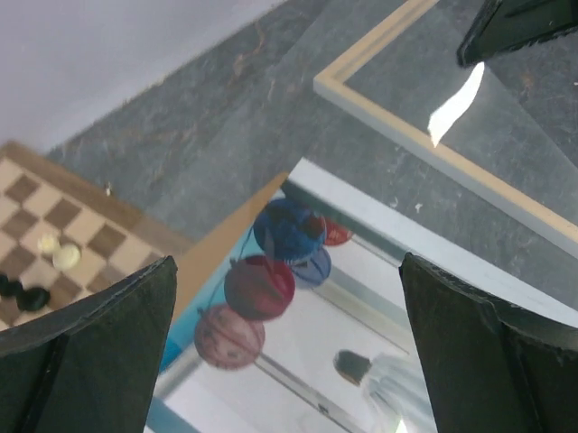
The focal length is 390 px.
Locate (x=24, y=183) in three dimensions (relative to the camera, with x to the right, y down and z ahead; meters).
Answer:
(-0.279, -0.035, 0.415)

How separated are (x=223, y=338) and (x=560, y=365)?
0.293 m

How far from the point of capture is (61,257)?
1.179ft

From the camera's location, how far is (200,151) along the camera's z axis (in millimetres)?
451

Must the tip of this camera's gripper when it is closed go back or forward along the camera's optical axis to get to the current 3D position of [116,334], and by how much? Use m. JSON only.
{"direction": "back", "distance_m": 0.051}

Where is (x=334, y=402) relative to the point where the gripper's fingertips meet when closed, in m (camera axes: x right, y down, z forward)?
(0.035, 0.128, 0.155)

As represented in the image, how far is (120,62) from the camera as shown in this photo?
0.482 m

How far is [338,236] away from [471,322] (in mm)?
274

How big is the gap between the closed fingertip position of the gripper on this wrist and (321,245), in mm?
215

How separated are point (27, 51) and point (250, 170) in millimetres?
258

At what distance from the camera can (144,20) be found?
0.470 metres

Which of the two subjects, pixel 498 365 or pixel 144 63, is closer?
pixel 498 365

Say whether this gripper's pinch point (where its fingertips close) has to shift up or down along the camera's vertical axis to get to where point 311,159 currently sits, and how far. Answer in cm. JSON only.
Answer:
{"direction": "up", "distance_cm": 8.2}

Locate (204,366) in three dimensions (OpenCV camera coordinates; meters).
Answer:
(-0.068, 0.122, 0.317)

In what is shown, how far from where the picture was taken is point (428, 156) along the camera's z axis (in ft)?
1.358

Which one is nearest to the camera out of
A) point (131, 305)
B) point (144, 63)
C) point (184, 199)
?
point (131, 305)

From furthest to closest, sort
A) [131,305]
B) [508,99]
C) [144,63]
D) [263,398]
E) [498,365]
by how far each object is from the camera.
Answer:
[144,63], [508,99], [263,398], [131,305], [498,365]

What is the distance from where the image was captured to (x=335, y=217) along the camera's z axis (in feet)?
1.229

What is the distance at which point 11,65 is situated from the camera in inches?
15.85

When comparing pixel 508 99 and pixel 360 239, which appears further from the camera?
pixel 508 99

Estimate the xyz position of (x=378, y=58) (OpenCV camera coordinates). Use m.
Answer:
(0.116, -0.205, 0.503)

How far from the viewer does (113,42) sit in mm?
461

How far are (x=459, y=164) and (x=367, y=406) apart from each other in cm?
24.8

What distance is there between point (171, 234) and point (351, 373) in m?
0.207

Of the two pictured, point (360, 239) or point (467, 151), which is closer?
point (360, 239)

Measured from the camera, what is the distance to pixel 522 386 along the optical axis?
0.235 ft

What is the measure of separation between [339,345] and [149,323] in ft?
0.765
